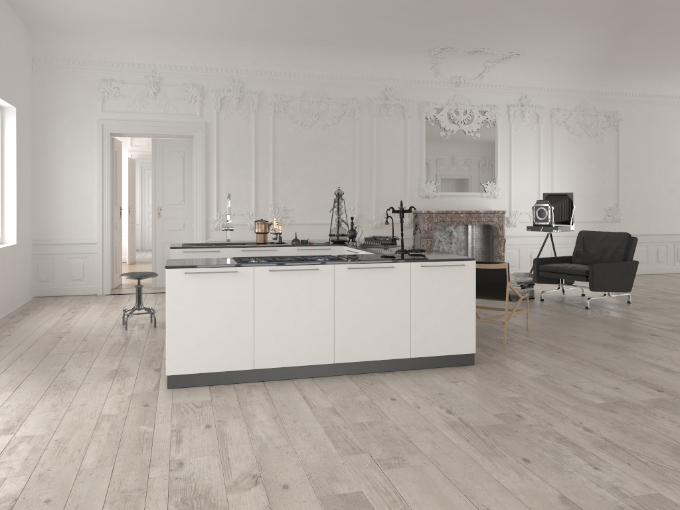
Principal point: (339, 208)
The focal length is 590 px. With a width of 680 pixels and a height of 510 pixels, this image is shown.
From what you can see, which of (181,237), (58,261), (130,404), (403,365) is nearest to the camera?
(130,404)

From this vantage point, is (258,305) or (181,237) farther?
(181,237)

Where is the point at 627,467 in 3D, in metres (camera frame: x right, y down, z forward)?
(1.45, 1.31, 2.96)

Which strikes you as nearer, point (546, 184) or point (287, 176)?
point (287, 176)

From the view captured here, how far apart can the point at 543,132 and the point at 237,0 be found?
6196mm

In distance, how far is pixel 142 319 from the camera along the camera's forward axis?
6844 millimetres

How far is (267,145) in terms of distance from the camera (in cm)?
938

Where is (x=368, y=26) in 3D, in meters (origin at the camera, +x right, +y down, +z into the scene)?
(0.40, -2.53, 8.16)

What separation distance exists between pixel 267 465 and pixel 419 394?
1458mm

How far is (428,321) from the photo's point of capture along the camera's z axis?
187 inches

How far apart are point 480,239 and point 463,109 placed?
2.29 meters

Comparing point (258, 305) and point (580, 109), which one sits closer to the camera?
point (258, 305)

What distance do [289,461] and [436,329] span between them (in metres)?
2.05

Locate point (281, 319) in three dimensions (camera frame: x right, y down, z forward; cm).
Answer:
(-44, 84, 442)

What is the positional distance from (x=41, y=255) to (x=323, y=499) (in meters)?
7.28

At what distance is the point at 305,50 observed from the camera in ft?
30.4

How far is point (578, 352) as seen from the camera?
207 inches

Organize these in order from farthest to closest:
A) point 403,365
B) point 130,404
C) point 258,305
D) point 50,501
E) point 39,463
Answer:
1. point 403,365
2. point 258,305
3. point 130,404
4. point 39,463
5. point 50,501

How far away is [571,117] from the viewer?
10.8 meters

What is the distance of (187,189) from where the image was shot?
960 centimetres

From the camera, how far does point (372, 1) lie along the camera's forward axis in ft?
23.5

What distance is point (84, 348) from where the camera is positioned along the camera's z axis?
5410 millimetres

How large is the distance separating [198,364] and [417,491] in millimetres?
2092
